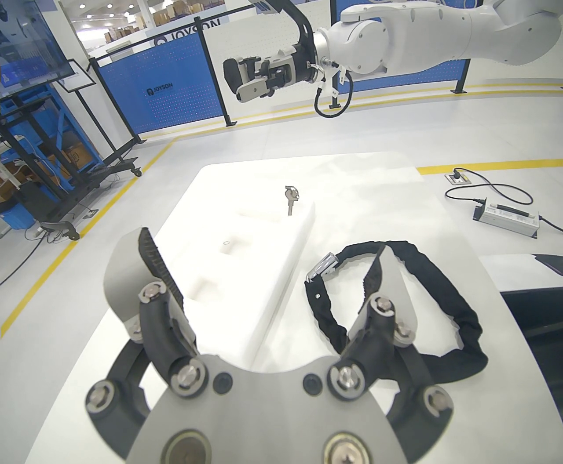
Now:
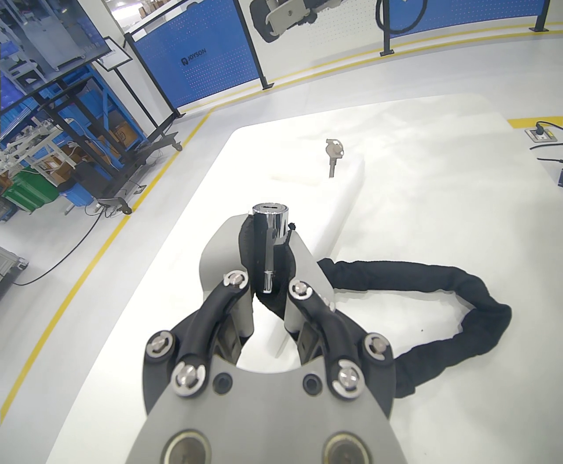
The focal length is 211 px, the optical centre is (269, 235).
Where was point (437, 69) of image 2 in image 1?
[375, 123]
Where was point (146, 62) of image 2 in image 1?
[109, 87]
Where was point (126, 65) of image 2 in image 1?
[88, 88]
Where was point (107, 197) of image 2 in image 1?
[52, 221]
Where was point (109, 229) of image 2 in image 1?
[51, 255]
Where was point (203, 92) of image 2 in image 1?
[167, 122]
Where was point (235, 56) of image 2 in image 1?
[201, 93]
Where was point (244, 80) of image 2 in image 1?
[209, 116]
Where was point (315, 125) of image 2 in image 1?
[275, 167]
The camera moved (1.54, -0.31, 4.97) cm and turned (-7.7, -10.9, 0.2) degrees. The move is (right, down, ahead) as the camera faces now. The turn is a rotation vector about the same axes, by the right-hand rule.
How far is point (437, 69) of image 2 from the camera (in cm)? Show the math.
Match in image 1: (375, 123)
Lens distortion: too large to triangulate
Depth ≈ 162.1 cm
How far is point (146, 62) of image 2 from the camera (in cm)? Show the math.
Match in image 1: (109, 87)
Lens distortion: too large to triangulate
Depth ≈ 264.0 cm
